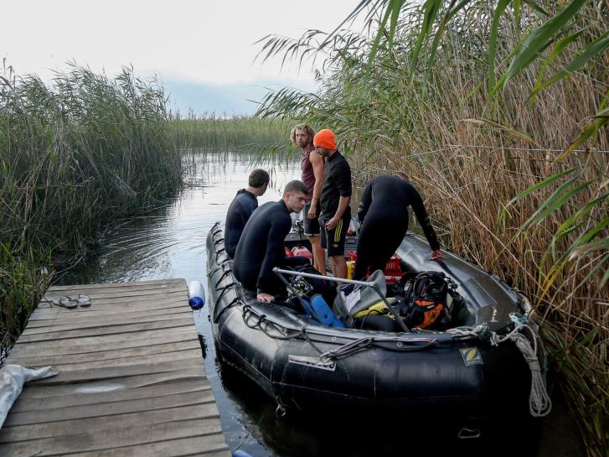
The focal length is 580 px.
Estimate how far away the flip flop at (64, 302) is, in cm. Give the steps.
Endpoints: (52, 299), (77, 306)
Physical size ≈ 20.3 cm
Apparent size = √((77 − 52)² + (306 − 299)²) = 26 px
Distance from the camera = focal length × physical size / apparent size = 580 × 20.3 / 26 = 452.8 cm
